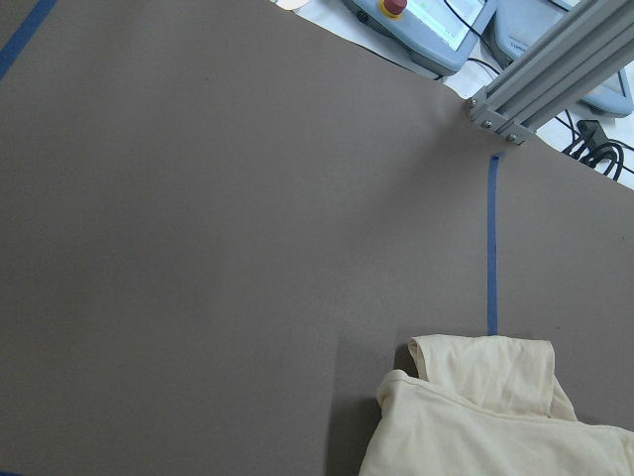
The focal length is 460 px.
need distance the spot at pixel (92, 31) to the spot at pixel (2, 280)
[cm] about 19.0 centimetres
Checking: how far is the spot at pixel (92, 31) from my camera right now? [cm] about 33.0 centimetres
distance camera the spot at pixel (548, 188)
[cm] about 47.7 centimetres
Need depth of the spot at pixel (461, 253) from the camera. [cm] about 39.4 centimetres
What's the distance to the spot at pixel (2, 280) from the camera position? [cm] about 25.0 centimetres
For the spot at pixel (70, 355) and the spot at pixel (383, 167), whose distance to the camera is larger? the spot at pixel (383, 167)
